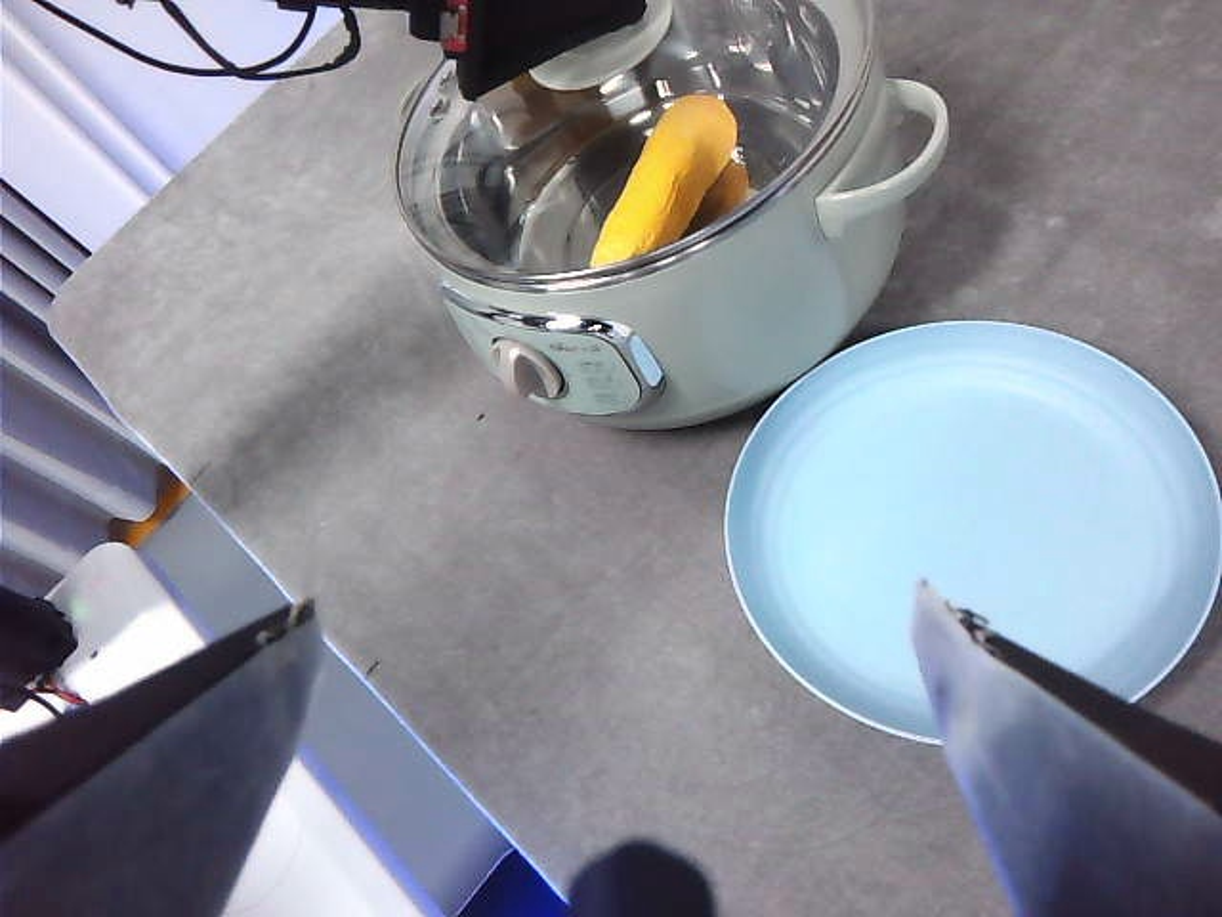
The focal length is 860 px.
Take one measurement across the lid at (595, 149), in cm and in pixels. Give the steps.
Physical size ≈ 22.8 cm
Edges: (404, 208), (868, 67)
Size in pixels = √((868 - 404)² + (208 - 67)²) = 485 px
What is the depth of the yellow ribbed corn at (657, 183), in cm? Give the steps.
Physical size ≈ 4.0 cm
Edges: (632, 169), (698, 206)
Size in pixels = √((698 - 632)² + (206 - 169)²) = 76 px
Depth = focal length · physical size / size in pixels = 860 · 4.0 / 76 = 45.3 cm
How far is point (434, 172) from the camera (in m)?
0.455
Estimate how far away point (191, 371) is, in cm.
63.6
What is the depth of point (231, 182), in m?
0.752
